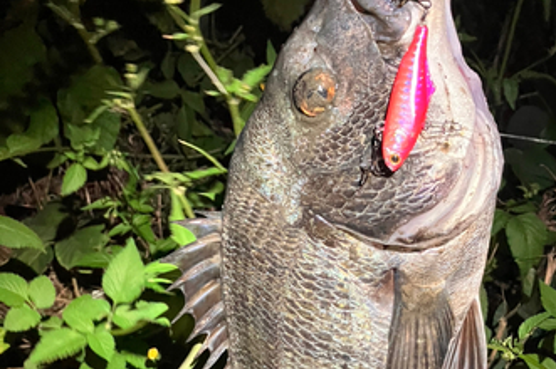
The fishing lure at pixel column 407, row 103 width in mm? No need to be exact. -> 17
Along the viewing direction, how far away is the fishing lure at pixel column 407, row 103 in mm? No need to be exact. -> 392
Next: overall length of the fishing lure at pixel column 407, row 103. In mm, please. No need to be exact. -> 68
